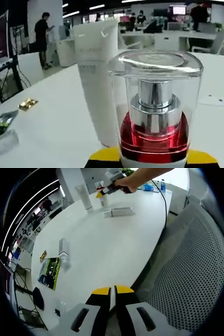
(1) Distance from camera to pixel (102, 96) minus distance to the pump bottle near (153, 117): what is it? Answer in centimetres.
Solution: around 8.3 cm
(2) Please determine whether pixel (128, 165) is closer to the camera than the white tube near (99, 83). Reply YES or NO.
Solution: YES
(3) Estimate depth: pixel (210, 29). Answer in centimetres.
Solution: around 249.8 cm
(4) Which sits further from the lens, pixel (47, 125) or pixel (60, 101)?
Solution: pixel (60, 101)
(5) Tell me: pixel (32, 106) or pixel (70, 88), which is nearer the camera?
Solution: pixel (32, 106)
(6) Not the pixel distance, the real one: how far is the white tube near (99, 83) from the pump bottle near (153, 117)? Answer in centimetres.
Solution: around 8.6 cm
